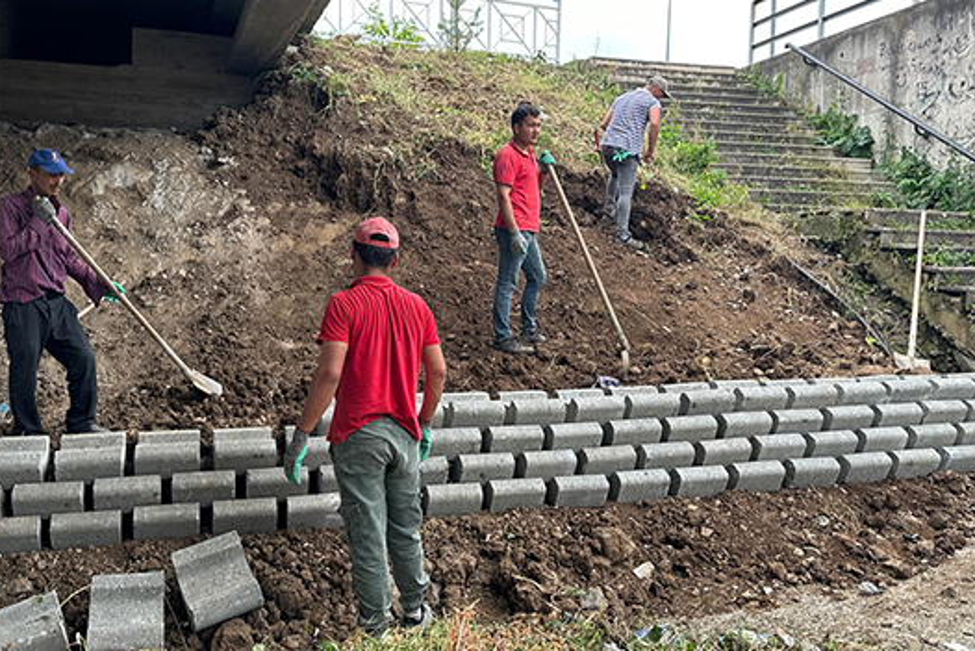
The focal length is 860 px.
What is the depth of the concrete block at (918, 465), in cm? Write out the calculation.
Opposite edges: (893, 465), (941, 462)
True size ~ 31.1 cm
Size in the image = sqrt((941 - 893)**2 + (465 - 462)**2) = 48 px
Distance = focal length * true size / size in the image = 860 * 31.1 / 48 = 557.2 cm
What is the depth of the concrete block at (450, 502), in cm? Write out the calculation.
Opposite edges: (425, 501), (483, 497)
True size ~ 30.8 cm
Size in the image = sqrt((483 - 425)**2 + (501 - 497)**2) = 58 px
Distance = focal length * true size / size in the image = 860 * 30.8 / 58 = 456.7 cm
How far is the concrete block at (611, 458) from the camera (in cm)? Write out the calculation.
Opposite edges: (578, 462), (636, 459)
True size ~ 33.3 cm
Size in the image = sqrt((636 - 578)**2 + (462 - 459)**2) = 58 px
Distance = focal length * true size / size in the image = 860 * 33.3 / 58 = 493.8 cm
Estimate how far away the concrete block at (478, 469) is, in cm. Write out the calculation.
Opposite edges: (451, 468), (514, 468)
True size ~ 35.0 cm
Size in the image = 514 - 451 = 63 px
Distance = focal length * true size / size in the image = 860 * 35.0 / 63 = 477.8 cm
